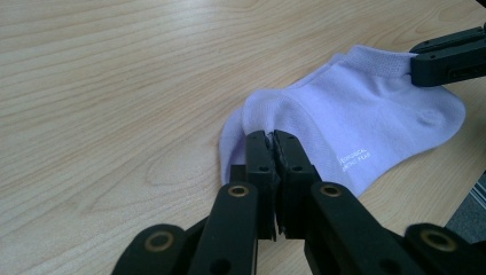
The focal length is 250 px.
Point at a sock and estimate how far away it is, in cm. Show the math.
Position in the image: (365, 119)
Endpoints: (313, 76), (365, 189)
Size in pixels = √((365 - 313)² + (189 - 76)²) = 124 px
True size ≈ 9.0 cm
Depth = focal length · true size / size in pixels = 250 · 9.0 / 124 = 18.1 cm
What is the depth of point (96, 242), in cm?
11.5
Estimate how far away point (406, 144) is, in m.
0.179
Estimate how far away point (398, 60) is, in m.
0.169
